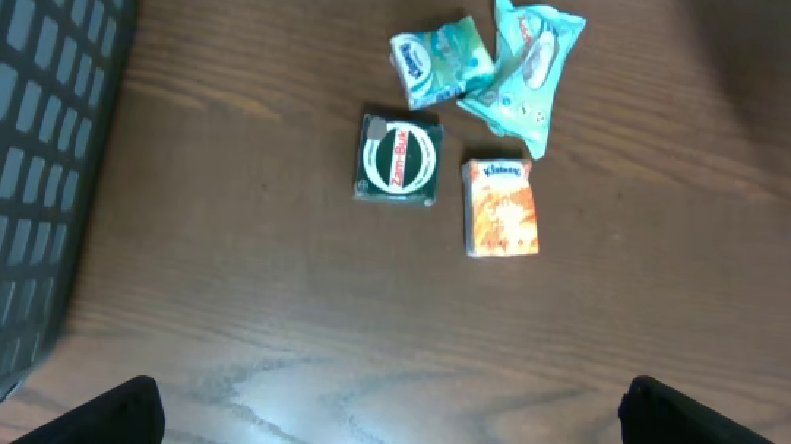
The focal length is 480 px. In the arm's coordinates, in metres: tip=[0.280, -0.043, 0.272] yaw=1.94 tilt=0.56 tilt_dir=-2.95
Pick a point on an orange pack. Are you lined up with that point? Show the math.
Orange pack: pixel (499, 199)
Going straight down, the gripper lands at: (346, 313)
Offset right in the image ~ 0.112 m
Offset up in the image ~ 0.087 m
Image right, in the arm's axes = (cos(yaw), sin(yaw)) = (cos(1.94), sin(1.94)) = (-0.361, 0.933)
Image up, in the arm's axes = (-sin(yaw), cos(yaw)) = (-0.933, -0.361)
Move = offset right * image right + offset up * image up = 0.112 * (-0.361, 0.933) + 0.087 * (-0.933, -0.361) = (-0.122, 0.073) m
New position = tip + move = (0.280, -0.043) + (-0.122, 0.073) = (0.158, 0.030) m
Distance to move = sqrt((-0.122)**2 + 0.073**2) = 0.142 m
Lined up (within 0.02 m)? 0.142 >= 0.02, so no
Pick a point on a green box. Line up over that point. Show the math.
Green box: pixel (402, 142)
Going straight down, the gripper lands at: (346, 313)
Offset right in the image ~ 0.040 m
Offset up in the image ~ 0.130 m
Image right, in the arm's axes = (cos(yaw), sin(yaw)) = (cos(1.94), sin(1.94)) = (-0.361, 0.933)
Image up, in the arm's axes = (-sin(yaw), cos(yaw)) = (-0.933, -0.361)
Move = offset right * image right + offset up * image up = 0.040 * (-0.361, 0.933) + 0.130 * (-0.933, -0.361) = (-0.136, -0.010) m
New position = tip + move = (0.280, -0.043) + (-0.136, -0.010) = (0.144, -0.053) m
Distance to move = sqrt((-0.136)**2 + (-0.010)**2) = 0.136 m
Already lined up (within 0.02 m)? 0.136 >= 0.02, so no
